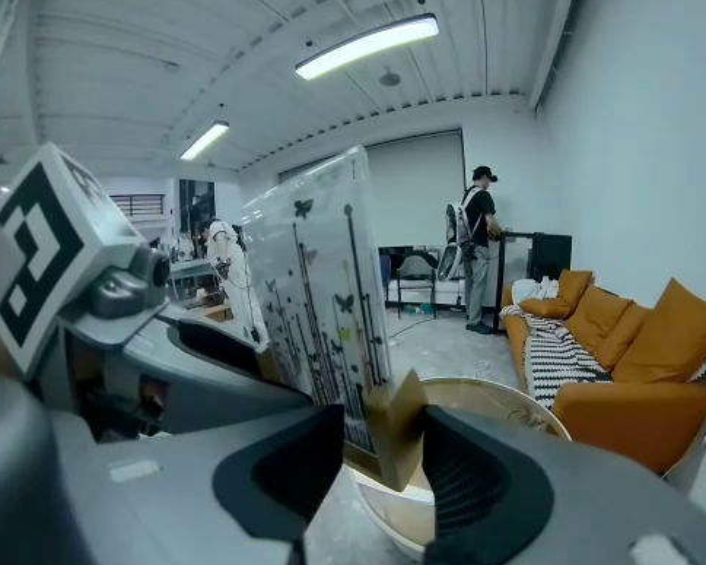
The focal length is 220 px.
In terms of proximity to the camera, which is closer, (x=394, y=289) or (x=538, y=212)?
(x=538, y=212)

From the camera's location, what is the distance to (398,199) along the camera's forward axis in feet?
9.950

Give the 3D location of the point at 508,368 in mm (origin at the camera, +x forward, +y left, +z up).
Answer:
(1268, -1104, -613)

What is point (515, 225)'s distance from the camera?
207.9cm

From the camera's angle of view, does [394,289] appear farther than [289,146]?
No

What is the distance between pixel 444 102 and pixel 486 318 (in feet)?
9.175

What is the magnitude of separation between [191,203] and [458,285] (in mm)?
5600

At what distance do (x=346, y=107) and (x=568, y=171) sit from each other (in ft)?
8.814

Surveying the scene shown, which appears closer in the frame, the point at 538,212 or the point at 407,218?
the point at 538,212

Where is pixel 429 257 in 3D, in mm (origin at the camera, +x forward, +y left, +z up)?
(2885, -1041, 351)

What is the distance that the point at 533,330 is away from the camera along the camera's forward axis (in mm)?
1064

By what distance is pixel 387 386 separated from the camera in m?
0.083

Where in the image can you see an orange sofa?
(644, 354)

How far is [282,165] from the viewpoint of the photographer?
12.600ft

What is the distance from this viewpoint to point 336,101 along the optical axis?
240.0cm

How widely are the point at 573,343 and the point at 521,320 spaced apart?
1.531ft

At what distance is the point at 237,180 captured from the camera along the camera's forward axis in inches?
176.84

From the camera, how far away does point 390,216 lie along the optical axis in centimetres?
314.5
